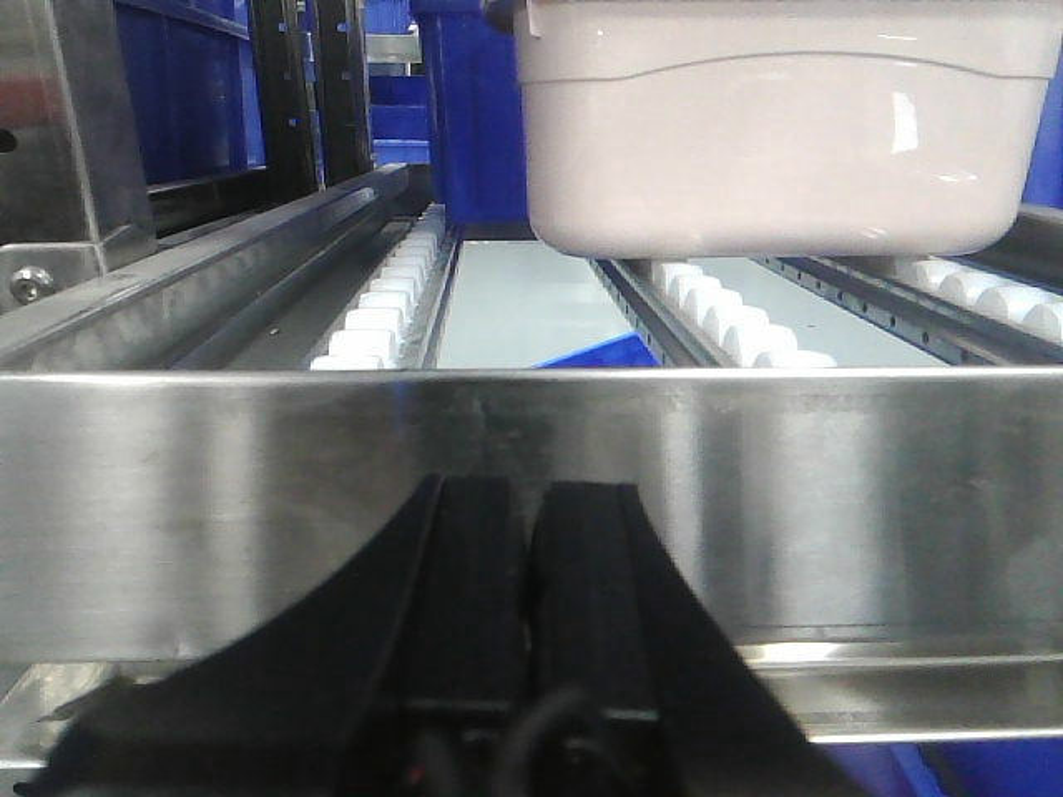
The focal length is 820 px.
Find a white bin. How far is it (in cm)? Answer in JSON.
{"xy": [695, 125], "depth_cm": 41.7}
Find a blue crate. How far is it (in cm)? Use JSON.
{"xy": [470, 62], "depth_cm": 88.0}
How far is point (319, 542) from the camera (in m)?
0.19
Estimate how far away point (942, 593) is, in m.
0.20
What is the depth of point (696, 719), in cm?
6.7
